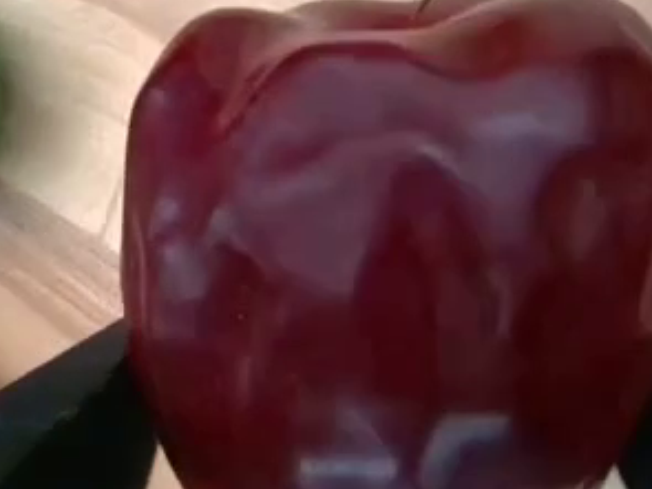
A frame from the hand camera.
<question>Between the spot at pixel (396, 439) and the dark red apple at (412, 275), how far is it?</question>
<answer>15 mm</answer>
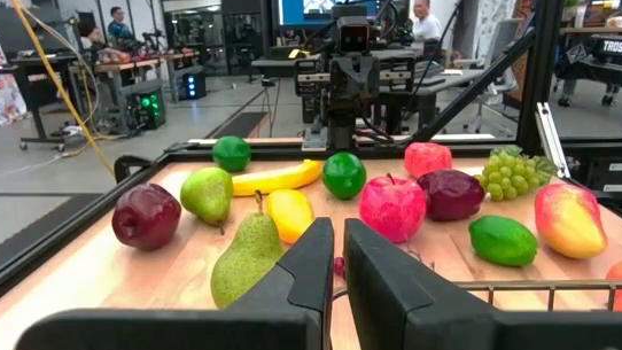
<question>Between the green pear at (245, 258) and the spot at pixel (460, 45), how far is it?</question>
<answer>5603 mm</answer>
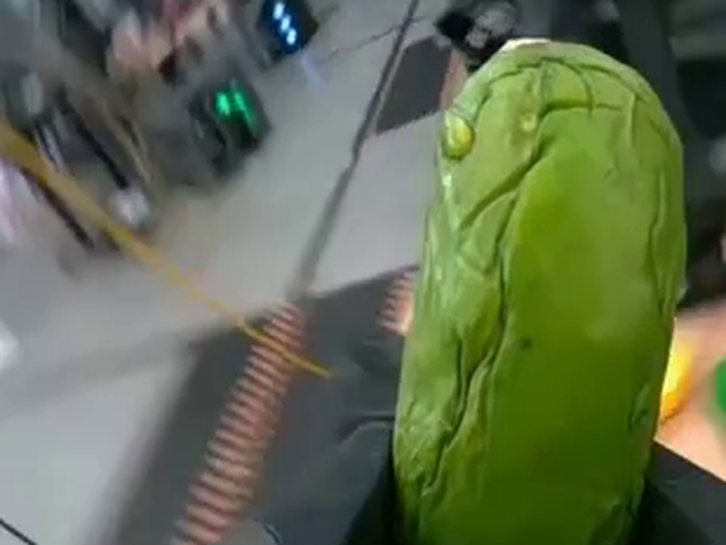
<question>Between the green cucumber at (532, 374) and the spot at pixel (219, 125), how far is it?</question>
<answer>5050 mm</answer>
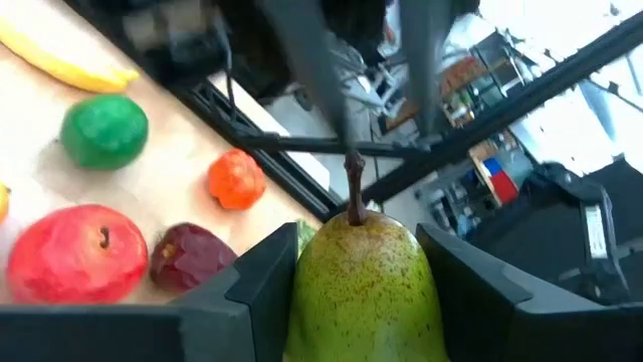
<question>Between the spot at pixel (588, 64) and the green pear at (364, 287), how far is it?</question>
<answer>524 mm</answer>
